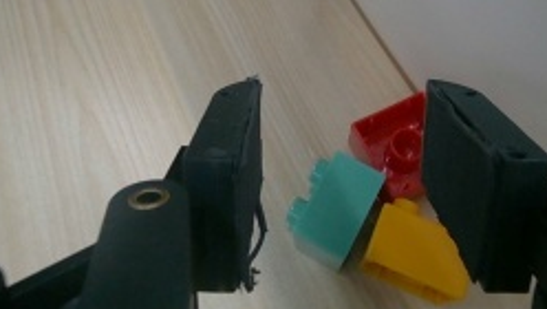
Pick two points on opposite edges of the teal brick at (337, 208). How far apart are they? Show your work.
Physical size ~ 2.1 cm
Endpoints: (307, 193), (366, 224)
Size in the image = sqrt((366 - 307)**2 + (224 - 193)**2) = 67 px
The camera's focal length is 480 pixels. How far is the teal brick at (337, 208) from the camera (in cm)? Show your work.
Distance from the camera = focal length * physical size / size in the image = 480 * 2.1 / 67 = 15.0 cm
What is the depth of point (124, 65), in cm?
21.8
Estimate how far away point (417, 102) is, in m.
0.183
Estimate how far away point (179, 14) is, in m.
0.231
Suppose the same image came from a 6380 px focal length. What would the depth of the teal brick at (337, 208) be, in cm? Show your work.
Distance from the camera = focal length * physical size / size in the image = 6380 * 2.1 / 67 = 200.0 cm
